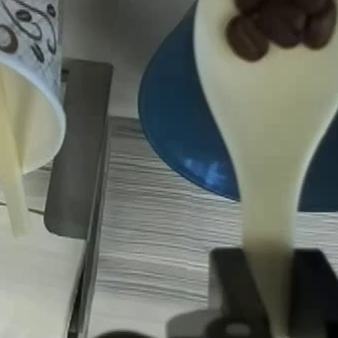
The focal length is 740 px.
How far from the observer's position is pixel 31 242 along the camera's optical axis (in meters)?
0.398

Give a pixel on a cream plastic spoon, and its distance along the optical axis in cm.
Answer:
(277, 127), 17.1 cm

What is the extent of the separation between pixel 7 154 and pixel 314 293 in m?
0.181

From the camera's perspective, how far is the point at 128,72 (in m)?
0.419

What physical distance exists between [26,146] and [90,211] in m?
0.071

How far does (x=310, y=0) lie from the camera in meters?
0.169

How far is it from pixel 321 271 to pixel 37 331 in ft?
1.078

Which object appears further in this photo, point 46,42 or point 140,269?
point 140,269

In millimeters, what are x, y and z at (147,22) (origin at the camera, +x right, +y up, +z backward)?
(-12, 76, -388)

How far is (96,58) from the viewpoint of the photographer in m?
0.412

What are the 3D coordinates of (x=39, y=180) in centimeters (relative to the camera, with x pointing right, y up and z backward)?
(-6.7, -0.6, -38.1)

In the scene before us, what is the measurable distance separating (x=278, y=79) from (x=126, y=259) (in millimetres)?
257

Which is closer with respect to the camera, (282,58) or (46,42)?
(282,58)

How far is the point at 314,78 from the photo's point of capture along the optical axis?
17.2 centimetres

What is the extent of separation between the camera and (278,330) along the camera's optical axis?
0.535ft

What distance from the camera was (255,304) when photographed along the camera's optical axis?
138 millimetres

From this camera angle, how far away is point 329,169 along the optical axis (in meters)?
0.407
